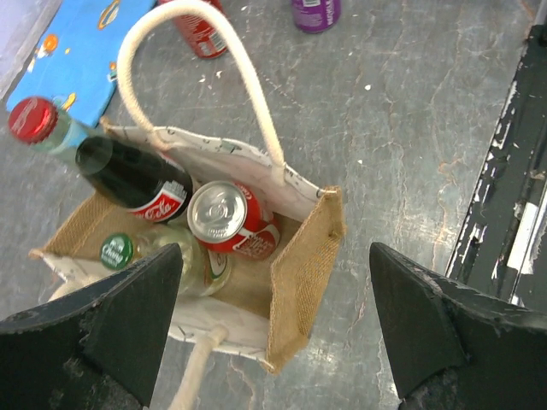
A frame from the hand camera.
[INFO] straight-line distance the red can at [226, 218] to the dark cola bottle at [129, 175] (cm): 8.3
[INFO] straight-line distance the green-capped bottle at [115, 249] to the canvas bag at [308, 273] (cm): 17.0
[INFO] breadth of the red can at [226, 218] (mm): 60
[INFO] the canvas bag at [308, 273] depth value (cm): 31.9
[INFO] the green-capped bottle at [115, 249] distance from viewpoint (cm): 23.4
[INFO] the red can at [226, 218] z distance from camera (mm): 281
